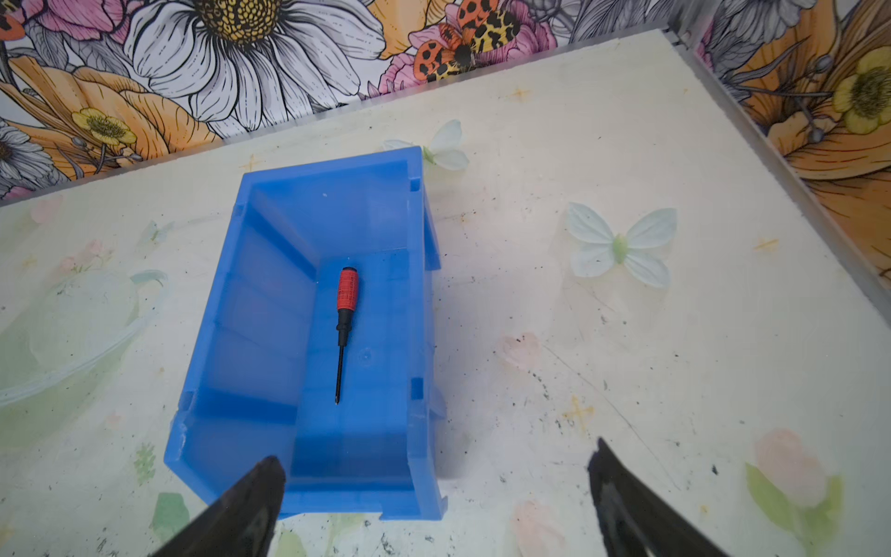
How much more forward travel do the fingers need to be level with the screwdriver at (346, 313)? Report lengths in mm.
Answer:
199 mm
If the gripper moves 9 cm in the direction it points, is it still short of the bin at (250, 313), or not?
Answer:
yes
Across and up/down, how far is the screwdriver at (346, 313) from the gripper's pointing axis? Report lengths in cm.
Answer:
8.5 cm left; 6.5 cm down
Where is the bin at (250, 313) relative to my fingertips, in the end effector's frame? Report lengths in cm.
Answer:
13.9 cm left; 3.1 cm down; 14.3 cm forward
